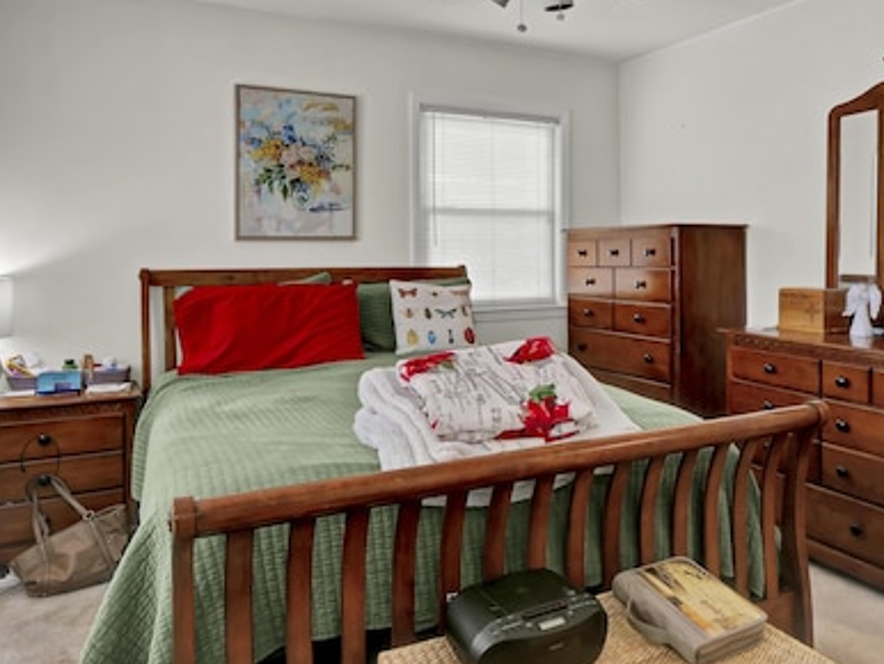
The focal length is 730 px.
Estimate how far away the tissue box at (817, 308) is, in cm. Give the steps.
Edges: (777, 318), (849, 318)
Physical size: about 31.9 cm
Apparent size = 849 - 777 = 72 px
Distance = focal length * physical size / apparent size = 730 * 31.9 / 72 = 323.4 cm
